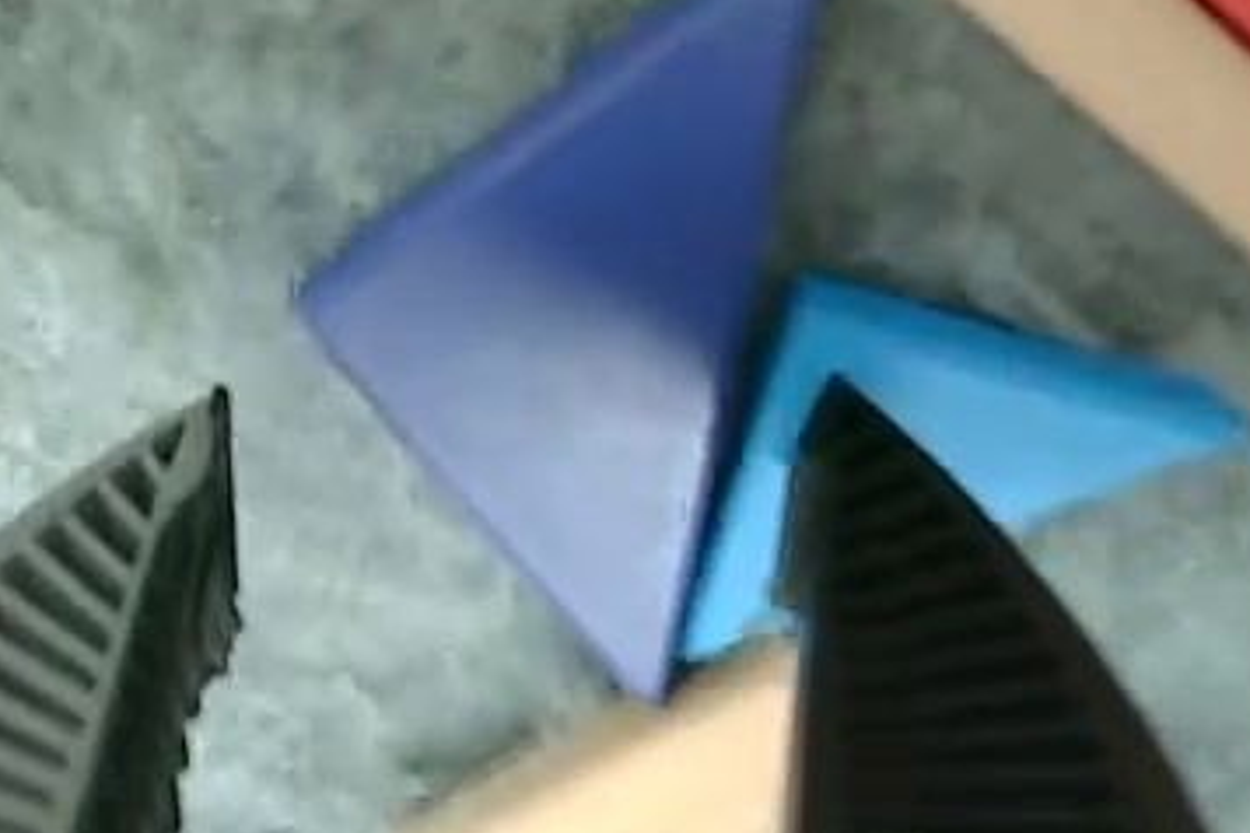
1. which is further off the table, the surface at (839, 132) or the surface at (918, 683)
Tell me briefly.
Of the surface at (839, 132) and the surface at (918, 683), the surface at (918, 683) is higher.
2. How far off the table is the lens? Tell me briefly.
The camera is 116 millimetres above the table.
